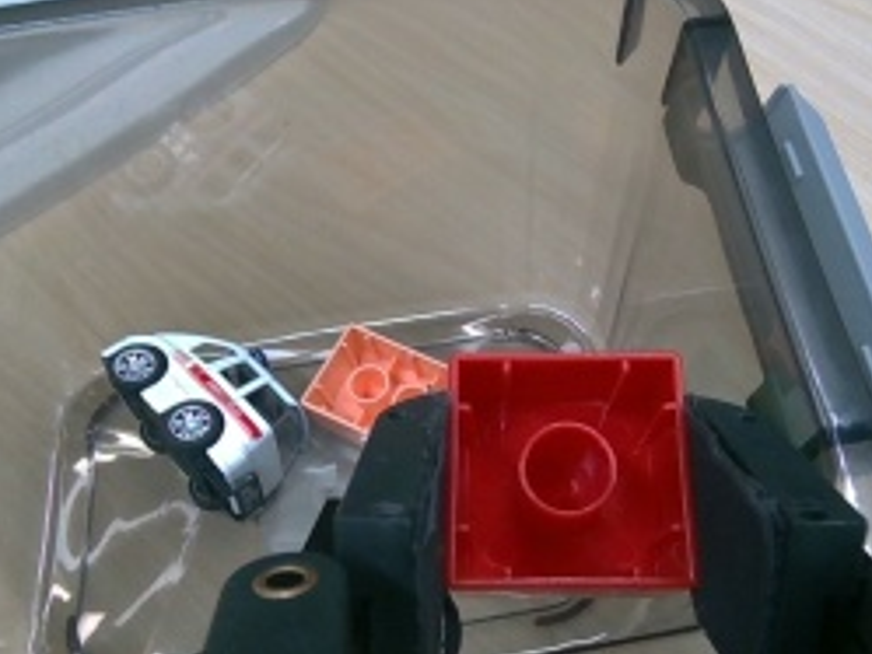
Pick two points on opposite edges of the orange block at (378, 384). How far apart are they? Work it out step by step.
Physical size ≈ 3.5 cm
Endpoints: (343, 437), (403, 347)
Size in the image = √((403 − 343)² + (437 − 347)²) = 108 px
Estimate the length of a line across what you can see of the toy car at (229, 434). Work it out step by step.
Physical size ≈ 6.0 cm
Endpoints: (158, 334), (272, 494)
Size in the image = √((272 − 158)² + (494 − 334)²) = 196 px
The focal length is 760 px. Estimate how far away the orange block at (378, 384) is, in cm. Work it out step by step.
Distance from the camera = focal length × physical size ÷ size in the image = 760 × 3.5 ÷ 108 = 24.6 cm
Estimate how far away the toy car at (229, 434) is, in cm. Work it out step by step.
Distance from the camera = focal length × physical size ÷ size in the image = 760 × 6.0 ÷ 196 = 23.3 cm
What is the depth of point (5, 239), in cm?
30.8
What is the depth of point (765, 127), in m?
0.15
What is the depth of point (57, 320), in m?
0.29
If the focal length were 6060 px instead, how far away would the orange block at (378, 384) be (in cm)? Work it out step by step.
Distance from the camera = focal length × physical size ÷ size in the image = 6060 × 3.5 ÷ 108 = 196.4 cm
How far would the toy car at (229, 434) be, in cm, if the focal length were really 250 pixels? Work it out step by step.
Distance from the camera = focal length × physical size ÷ size in the image = 250 × 6.0 ÷ 196 = 7.7 cm
